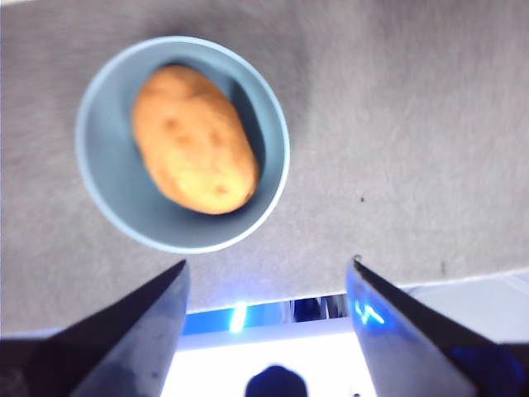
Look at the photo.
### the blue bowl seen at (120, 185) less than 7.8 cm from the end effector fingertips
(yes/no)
no

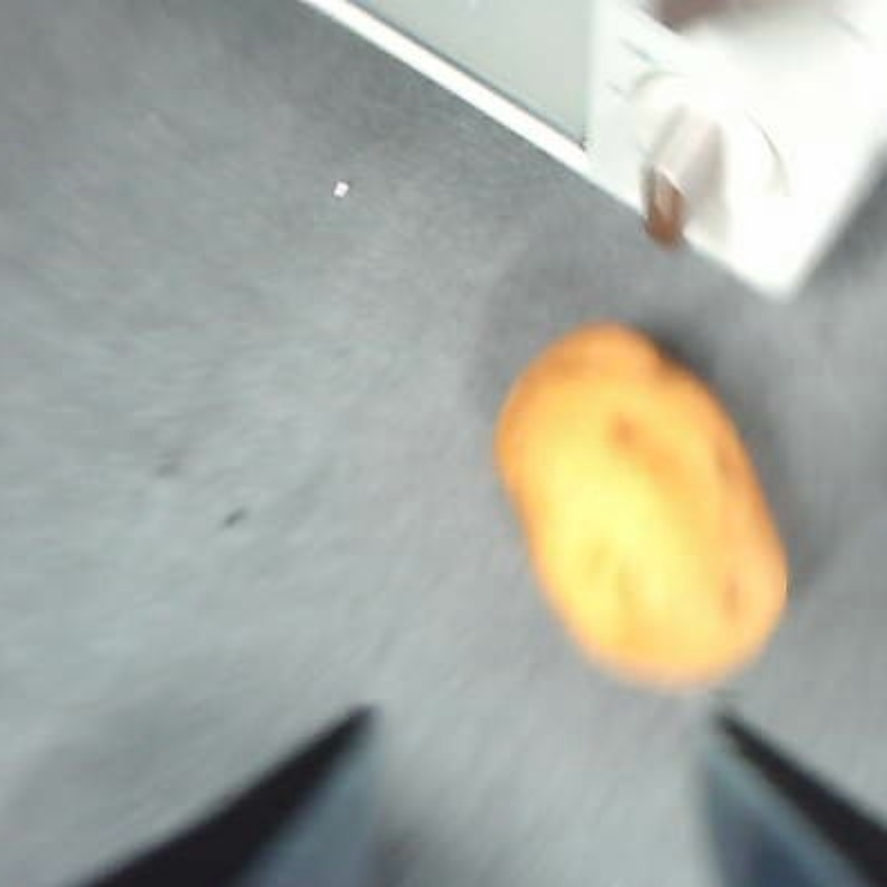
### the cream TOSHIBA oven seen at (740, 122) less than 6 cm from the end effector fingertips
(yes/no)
no

